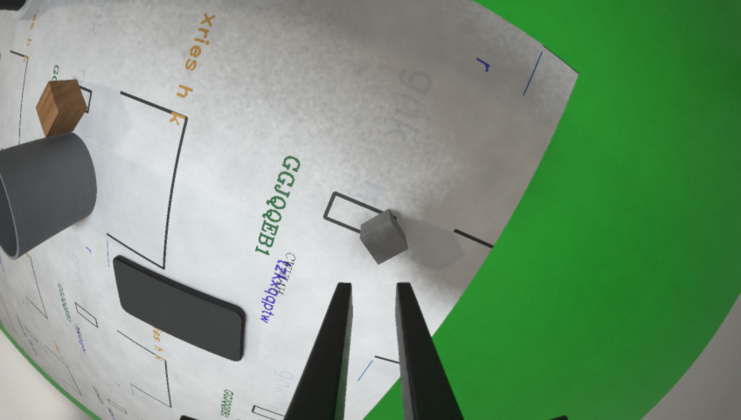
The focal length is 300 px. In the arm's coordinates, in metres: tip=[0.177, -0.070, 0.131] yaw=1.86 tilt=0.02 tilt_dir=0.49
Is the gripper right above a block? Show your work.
Block: at (383, 237)
Going straight down, the gripper lands at: (373, 217)
Gap right in the picture ~ 0.006 m
Gap up in the picture ~ -0.005 m
Picture right, in the arm's axes = (cos(yaw), sin(yaw)) = (cos(1.86), sin(1.86)) = (-0.285, 0.958)
Picture up, in the arm's axes = (-sin(yaw), cos(yaw)) = (-0.958, -0.285)
Move = gap right * picture right + gap up * picture up = 0.006 * (-0.285, 0.958) + (-0.005) * (-0.958, -0.285) = (0.003, 0.007) m
Target = tip + move = (0.177, -0.070) + (0.003, 0.007) = (0.180, -0.063) m
Length of the move = sqrt(0.003**2 + 0.007**2) = 0.008 m
Lined up (within 0.02 m)? 0.008 < 0.02, so yes
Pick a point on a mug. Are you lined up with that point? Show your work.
Mug: at (51, 191)
Going straight down, the gripper lands at: (373, 217)
Gap right in the picture ~ -0.259 m
Gap up in the picture ~ 0.044 m
Picture right, in the arm's axes = (cos(yaw), sin(yaw)) = (cos(1.86), sin(1.86)) = (-0.285, 0.958)
Picture up, in the arm's axes = (-sin(yaw), cos(yaw)) = (-0.958, -0.285)
Move = gap right * picture right + gap up * picture up = -0.259 * (-0.285, 0.958) + 0.044 * (-0.958, -0.285) = (0.032, -0.261) m
Target = tip + move = (0.177, -0.070) + (0.032, -0.261) = (0.209, -0.331) m
Length of the move = sqrt(0.032**2 + (-0.261)**2) = 0.263 m
Lined up (within 0.02 m)? 0.263 >= 0.02, so no
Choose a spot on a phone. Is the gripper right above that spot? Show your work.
Phone: at (181, 310)
Going straight down, the gripper lands at: (373, 217)
Gap right in the picture ~ -0.181 m
Gap up in the picture ~ -0.090 m
Picture right, in the arm's axes = (cos(yaw), sin(yaw)) = (cos(1.86), sin(1.86)) = (-0.285, 0.958)
Picture up, in the arm's axes = (-sin(yaw), cos(yaw)) = (-0.958, -0.285)
Move = gap right * picture right + gap up * picture up = -0.181 * (-0.285, 0.958) + (-0.090) * (-0.958, -0.285) = (0.138, -0.148) m
Target = tip + move = (0.177, -0.070) + (0.138, -0.148) = (0.315, -0.218) m
Length of the move = sqrt(0.138**2 + (-0.148)**2) = 0.202 m
Lined up (within 0.02 m)? 0.202 >= 0.02, so no
